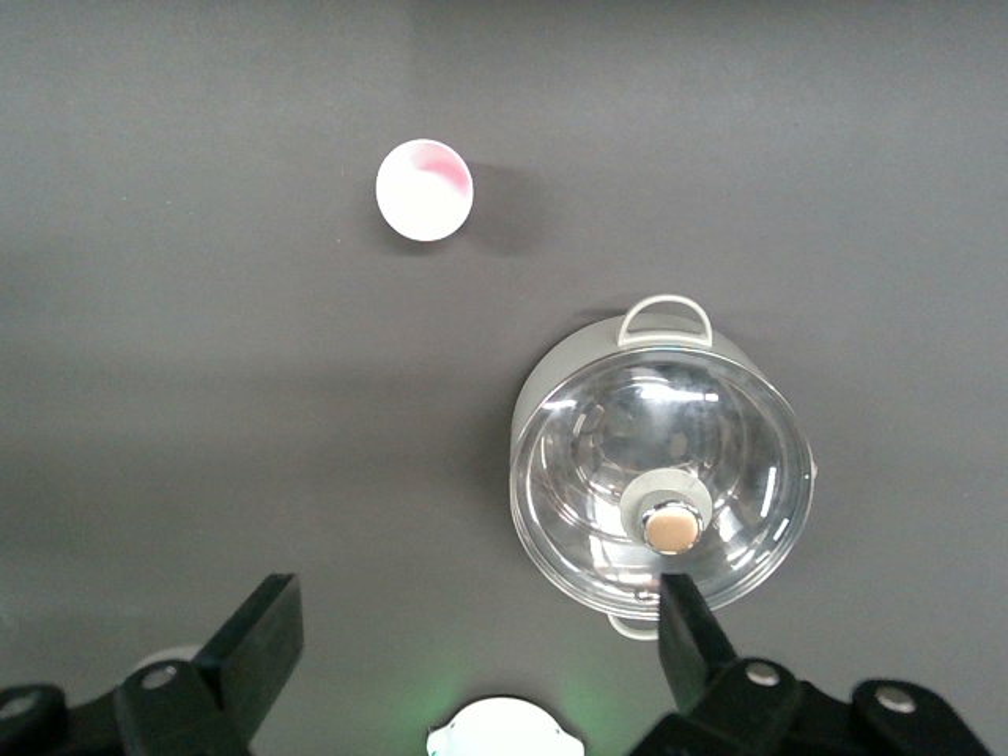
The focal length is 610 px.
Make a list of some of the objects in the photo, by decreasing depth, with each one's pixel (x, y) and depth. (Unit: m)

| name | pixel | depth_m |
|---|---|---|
| glass pot lid | [648, 460] | 0.591 |
| white round cup | [424, 188] | 0.539 |

